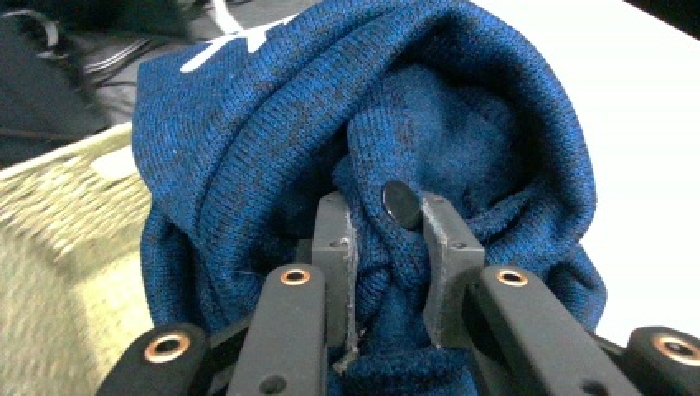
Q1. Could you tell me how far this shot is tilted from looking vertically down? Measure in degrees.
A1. 30 deg

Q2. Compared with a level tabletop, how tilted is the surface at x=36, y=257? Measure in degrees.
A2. 88 deg

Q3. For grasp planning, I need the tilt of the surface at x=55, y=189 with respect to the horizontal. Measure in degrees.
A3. 90 deg

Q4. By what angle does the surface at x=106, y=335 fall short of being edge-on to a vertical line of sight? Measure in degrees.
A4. 89 deg

